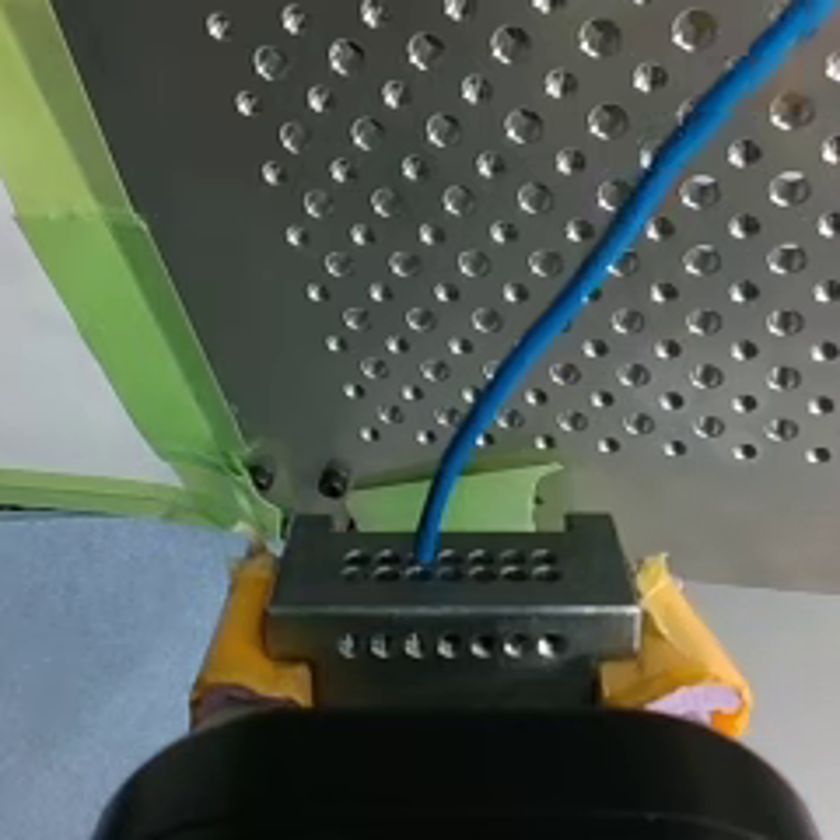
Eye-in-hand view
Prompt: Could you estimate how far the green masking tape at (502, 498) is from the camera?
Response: ~360 mm

